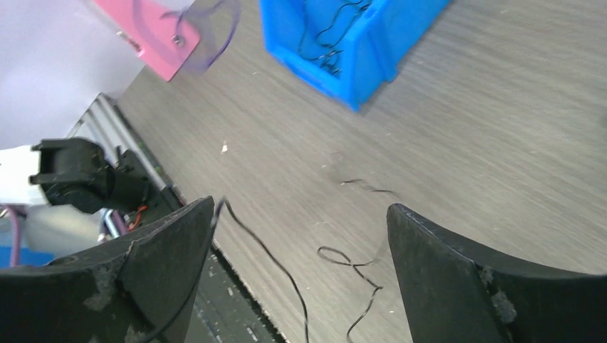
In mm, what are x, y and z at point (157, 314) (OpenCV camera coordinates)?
(-46, 44, 95)

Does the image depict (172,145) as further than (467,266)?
Yes

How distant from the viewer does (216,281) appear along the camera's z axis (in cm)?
40.1

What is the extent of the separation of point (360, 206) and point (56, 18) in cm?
63.3

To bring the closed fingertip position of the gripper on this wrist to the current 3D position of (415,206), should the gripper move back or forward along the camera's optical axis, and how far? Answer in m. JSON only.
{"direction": "forward", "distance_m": 0.174}

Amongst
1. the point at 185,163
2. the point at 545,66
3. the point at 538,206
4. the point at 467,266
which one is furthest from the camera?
the point at 185,163

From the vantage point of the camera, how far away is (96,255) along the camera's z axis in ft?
0.26

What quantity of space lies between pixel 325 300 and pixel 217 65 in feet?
1.35

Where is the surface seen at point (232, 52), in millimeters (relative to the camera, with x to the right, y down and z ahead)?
(-123, -203, 520)

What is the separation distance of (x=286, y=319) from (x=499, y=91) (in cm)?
33.7

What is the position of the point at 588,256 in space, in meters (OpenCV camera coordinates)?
(0.234, 0.069, 0.253)

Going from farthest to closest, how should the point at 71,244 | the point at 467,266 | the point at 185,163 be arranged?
1. the point at 71,244
2. the point at 185,163
3. the point at 467,266

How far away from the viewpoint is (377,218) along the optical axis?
0.34 meters

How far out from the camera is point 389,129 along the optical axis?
1.182ft

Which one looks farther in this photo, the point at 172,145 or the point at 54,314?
the point at 172,145

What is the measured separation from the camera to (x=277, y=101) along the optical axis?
44.7 cm

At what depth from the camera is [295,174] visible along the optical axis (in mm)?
398

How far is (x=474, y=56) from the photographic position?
342mm

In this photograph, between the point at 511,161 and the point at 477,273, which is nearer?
the point at 477,273

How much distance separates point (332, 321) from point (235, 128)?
0.973 feet

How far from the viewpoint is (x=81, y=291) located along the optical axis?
6.2 centimetres

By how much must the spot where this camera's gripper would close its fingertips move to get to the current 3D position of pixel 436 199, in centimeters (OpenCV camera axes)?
(13.7, 1.0, 16.7)

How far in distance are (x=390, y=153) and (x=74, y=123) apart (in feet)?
2.26

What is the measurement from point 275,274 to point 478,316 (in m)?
0.32

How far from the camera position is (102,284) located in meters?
0.07

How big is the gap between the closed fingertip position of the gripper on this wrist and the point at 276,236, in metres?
0.24

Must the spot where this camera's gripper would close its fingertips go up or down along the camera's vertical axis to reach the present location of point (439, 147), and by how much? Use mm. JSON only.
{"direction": "up", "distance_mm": 44}
